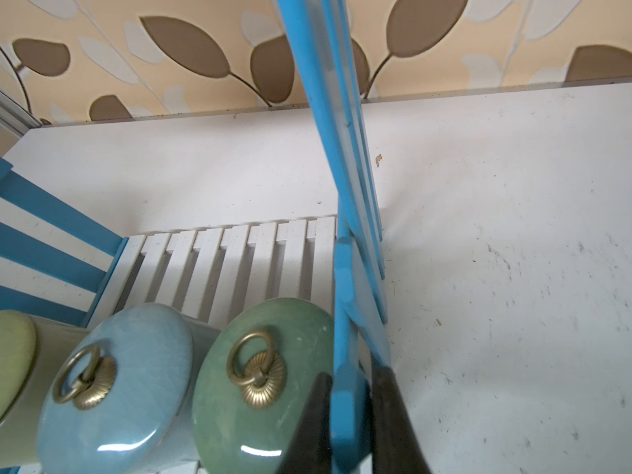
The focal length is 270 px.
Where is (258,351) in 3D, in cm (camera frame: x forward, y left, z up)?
(14.4, 2.8, -5.4)

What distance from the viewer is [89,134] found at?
1.773ft

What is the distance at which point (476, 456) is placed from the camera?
0.578ft

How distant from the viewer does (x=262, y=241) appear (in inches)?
11.64

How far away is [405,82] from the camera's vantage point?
38.1cm

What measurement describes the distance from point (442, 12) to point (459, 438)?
1.331 feet

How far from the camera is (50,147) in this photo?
0.546 metres

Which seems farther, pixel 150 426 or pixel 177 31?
pixel 177 31

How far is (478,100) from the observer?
1.102 feet

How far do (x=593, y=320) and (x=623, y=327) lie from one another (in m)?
0.020

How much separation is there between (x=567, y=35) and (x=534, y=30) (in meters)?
0.041

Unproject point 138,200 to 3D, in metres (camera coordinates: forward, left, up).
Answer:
(0.408, 0.238, 0.047)

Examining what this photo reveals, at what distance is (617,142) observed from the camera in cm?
25.6

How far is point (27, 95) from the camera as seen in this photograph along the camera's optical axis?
1.755 ft

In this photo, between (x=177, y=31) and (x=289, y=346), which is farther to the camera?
(x=177, y=31)

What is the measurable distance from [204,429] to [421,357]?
6.23 inches

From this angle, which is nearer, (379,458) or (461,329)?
(379,458)

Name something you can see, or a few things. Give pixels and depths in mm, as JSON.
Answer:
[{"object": "sage-green canister", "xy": [265, 391], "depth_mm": 131}]
